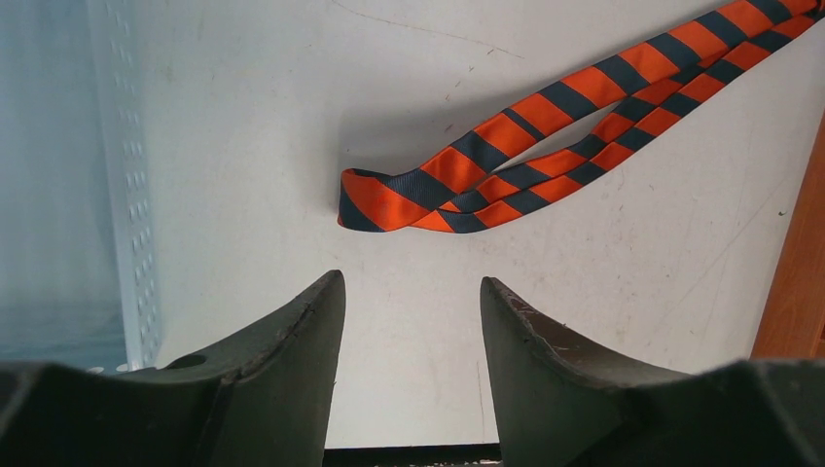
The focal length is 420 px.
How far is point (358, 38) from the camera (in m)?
0.266
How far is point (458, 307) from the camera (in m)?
0.324
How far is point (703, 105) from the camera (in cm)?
37.3
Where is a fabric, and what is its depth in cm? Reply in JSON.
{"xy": [668, 73], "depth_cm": 34.4}
